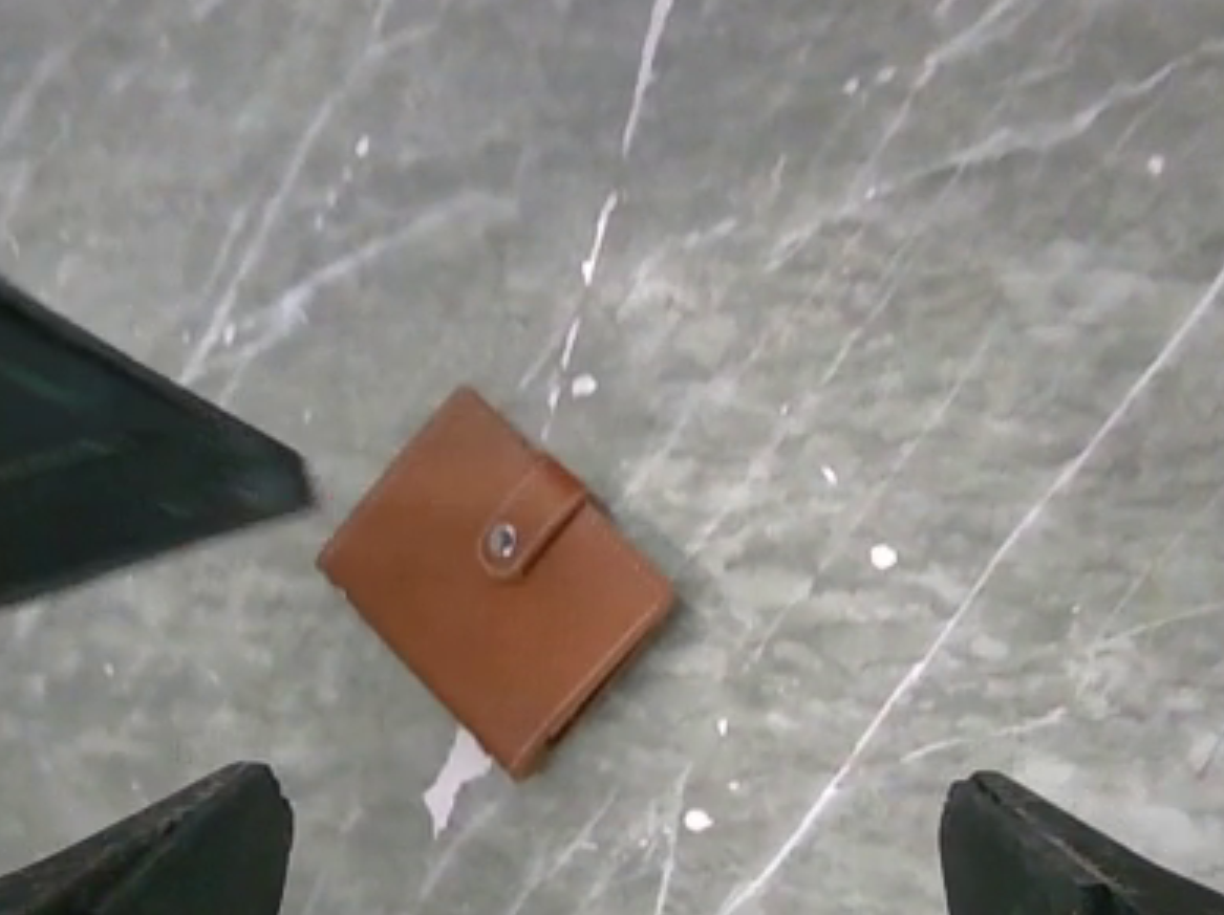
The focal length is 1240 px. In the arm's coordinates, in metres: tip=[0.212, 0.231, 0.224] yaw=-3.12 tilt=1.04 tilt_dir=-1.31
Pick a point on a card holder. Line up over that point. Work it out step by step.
Card holder: pixel (479, 558)
Where the gripper would land: (934, 780)
Gap right in the picture ≈ -0.136 m
Gap up in the picture ≈ 0.068 m
Picture right, in the arm's axes = (cos(yaw), sin(yaw)) = (cos(-3.12), sin(-3.12)) = (-1.000, -0.022)
Picture up, in the arm's axes = (-sin(yaw), cos(yaw)) = (0.022, -1.000)
Move = gap right * picture right + gap up * picture up = -0.136 * (-1.000, -0.022) + 0.068 * (0.022, -1.000) = (0.137, -0.065) m
Target = tip + move = (0.212, 0.231) + (0.137, -0.065) = (0.349, 0.166) m
Distance to move = sqrt(0.137^2 + (-0.065)^2) = 0.152 m
Lined up before the move (within 0.02 m)? 0.152 >= 0.02, so no
